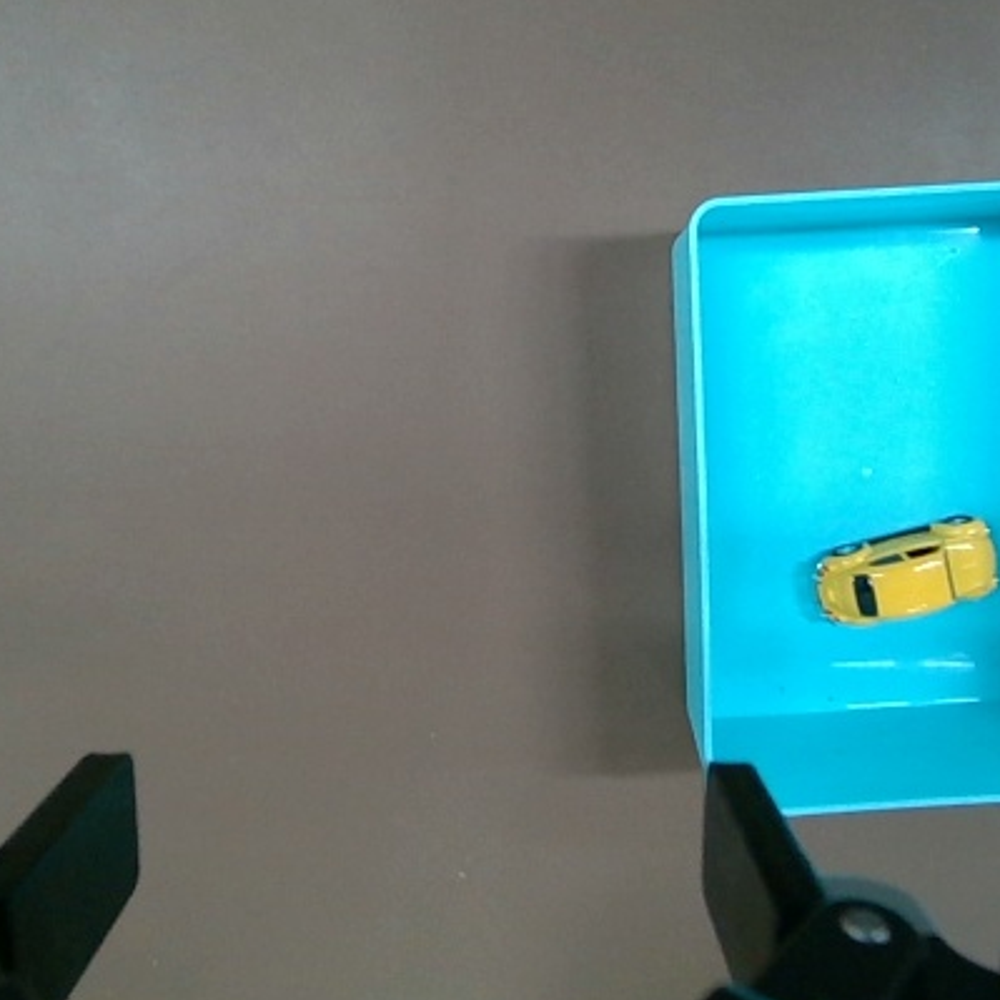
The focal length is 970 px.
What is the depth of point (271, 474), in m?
0.589
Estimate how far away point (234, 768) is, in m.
0.614
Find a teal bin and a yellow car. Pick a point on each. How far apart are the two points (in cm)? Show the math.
Teal bin: at (901, 357), depth ~ 57.5 cm
Yellow car: at (906, 575), depth ~ 55.6 cm
Difference across the image ~ 12.7 cm
Depth difference = 57.5 - 55.6 = 1.9 cm
Straight-line distance = sqrt(difference across the image**2 + depth difference**2) = sqrt(12.7**2 + 1.9**2) = 12.8 cm
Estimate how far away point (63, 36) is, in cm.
55.6
